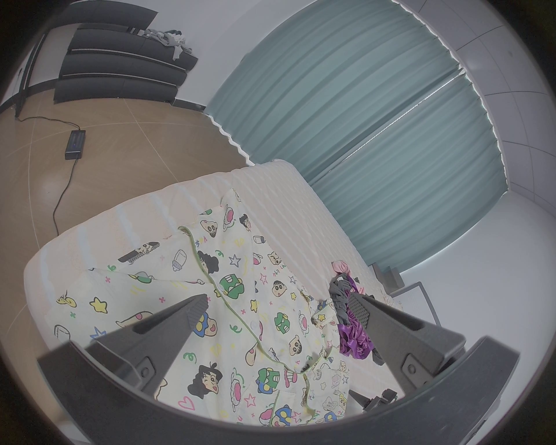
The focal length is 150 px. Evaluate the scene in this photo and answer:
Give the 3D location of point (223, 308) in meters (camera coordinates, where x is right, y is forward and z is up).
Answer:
(-0.088, 0.216, -0.140)

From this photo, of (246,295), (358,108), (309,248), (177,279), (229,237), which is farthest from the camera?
(358,108)

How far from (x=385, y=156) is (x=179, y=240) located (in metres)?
1.726

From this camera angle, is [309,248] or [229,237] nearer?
[229,237]

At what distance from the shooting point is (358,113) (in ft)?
3.729

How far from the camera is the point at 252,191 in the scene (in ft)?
1.723

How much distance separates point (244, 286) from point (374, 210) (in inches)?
65.83

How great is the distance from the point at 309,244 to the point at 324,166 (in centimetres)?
114.2

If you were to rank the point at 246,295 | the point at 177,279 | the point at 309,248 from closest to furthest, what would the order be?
the point at 177,279, the point at 246,295, the point at 309,248

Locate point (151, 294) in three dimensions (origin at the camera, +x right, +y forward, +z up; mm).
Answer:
(-164, 146, -93)

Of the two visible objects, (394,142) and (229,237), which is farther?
(394,142)

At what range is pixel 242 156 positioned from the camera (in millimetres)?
1663

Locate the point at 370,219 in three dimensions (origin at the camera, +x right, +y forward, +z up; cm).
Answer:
(104.3, 152.5, 3.4)

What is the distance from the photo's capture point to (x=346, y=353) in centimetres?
36.4

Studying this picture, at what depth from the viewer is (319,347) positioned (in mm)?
321

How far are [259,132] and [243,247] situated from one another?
1.611 meters

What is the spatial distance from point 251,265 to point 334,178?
1444 millimetres

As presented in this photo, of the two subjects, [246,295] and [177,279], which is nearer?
[177,279]

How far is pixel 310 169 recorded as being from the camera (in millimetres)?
1525

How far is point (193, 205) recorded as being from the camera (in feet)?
1.002

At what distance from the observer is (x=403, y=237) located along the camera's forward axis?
1479 millimetres

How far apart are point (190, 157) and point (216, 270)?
1082 mm

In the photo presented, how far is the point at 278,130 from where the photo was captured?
1.459m
